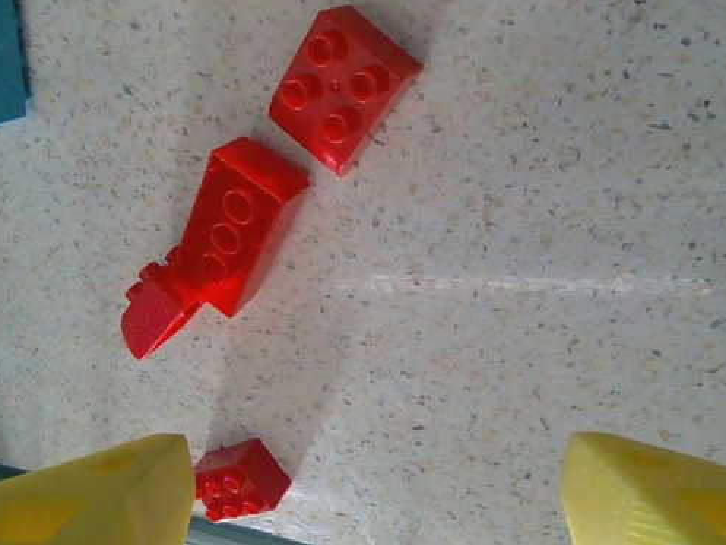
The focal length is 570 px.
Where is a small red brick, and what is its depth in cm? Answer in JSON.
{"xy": [241, 477], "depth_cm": 28.3}
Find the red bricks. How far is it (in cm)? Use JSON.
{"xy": [227, 243], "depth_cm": 21.4}
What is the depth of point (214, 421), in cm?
30.4
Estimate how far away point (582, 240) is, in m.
0.182
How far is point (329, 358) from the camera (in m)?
0.250
